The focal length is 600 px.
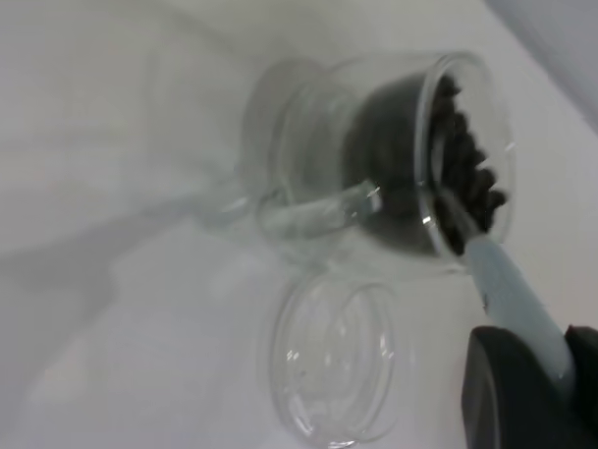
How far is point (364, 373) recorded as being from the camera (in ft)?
1.033

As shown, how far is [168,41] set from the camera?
0.225m

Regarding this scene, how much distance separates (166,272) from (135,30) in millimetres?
86

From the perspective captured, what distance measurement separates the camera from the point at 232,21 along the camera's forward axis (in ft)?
0.816

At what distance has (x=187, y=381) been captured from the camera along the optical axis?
0.747 ft

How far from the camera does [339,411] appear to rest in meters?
0.298

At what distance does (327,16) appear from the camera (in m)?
0.297

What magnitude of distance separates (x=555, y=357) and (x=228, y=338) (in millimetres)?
149

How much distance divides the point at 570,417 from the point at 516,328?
31 mm

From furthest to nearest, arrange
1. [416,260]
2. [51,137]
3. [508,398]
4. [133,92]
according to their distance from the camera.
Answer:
1. [416,260]
2. [133,92]
3. [51,137]
4. [508,398]

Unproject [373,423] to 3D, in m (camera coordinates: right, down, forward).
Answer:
(0.040, 0.107, 0.320)

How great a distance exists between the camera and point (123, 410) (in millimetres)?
207

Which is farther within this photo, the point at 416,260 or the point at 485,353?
the point at 416,260

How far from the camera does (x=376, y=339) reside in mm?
323

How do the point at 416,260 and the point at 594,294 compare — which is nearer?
the point at 416,260

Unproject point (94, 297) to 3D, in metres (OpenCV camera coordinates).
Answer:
(-0.067, 0.024, 0.200)

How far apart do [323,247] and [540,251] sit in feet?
0.974

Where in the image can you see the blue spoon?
(502, 281)
